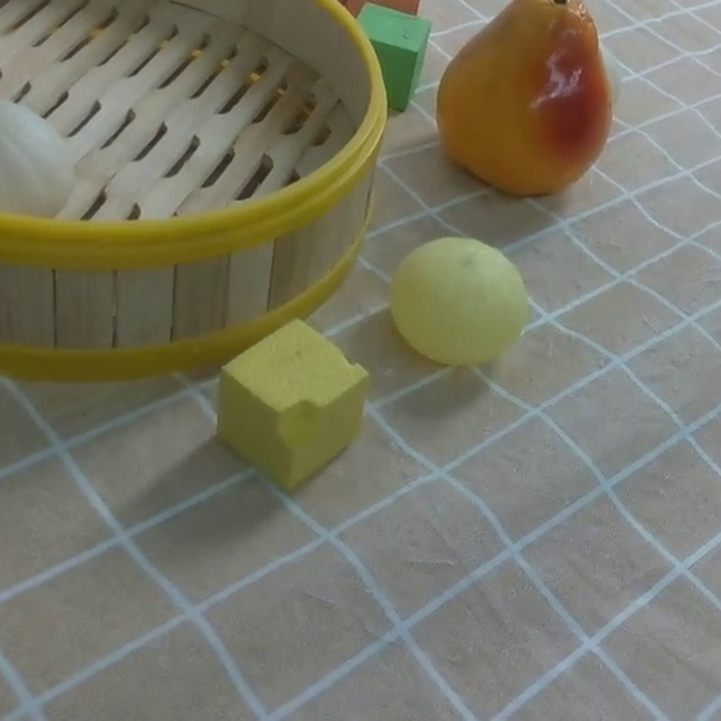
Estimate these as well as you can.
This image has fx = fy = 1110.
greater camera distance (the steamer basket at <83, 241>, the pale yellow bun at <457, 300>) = pale yellow bun
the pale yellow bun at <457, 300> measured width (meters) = 0.06
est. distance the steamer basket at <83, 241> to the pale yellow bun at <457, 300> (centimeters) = 14
